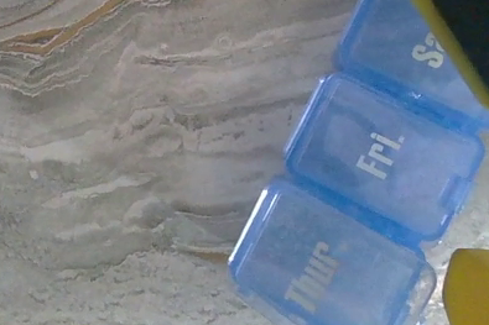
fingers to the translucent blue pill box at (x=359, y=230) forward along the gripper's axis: 0.7 inches.
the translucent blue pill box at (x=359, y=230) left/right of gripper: Right.
